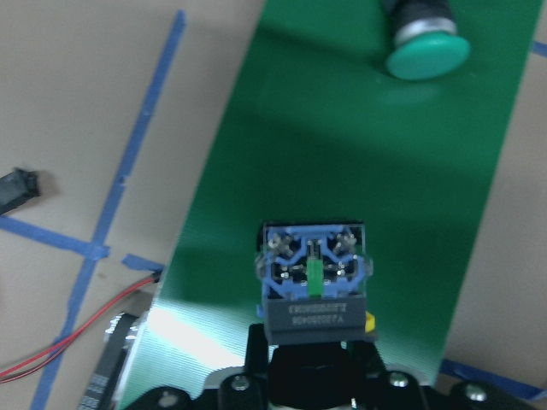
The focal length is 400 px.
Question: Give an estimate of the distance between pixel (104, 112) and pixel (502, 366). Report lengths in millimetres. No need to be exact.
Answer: 333 mm

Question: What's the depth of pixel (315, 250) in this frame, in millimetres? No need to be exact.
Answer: 147 mm

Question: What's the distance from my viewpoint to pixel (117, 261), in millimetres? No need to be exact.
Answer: 278 mm

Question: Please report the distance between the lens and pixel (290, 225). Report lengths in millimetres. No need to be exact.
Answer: 148 mm

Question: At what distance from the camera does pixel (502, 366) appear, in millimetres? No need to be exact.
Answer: 272 mm

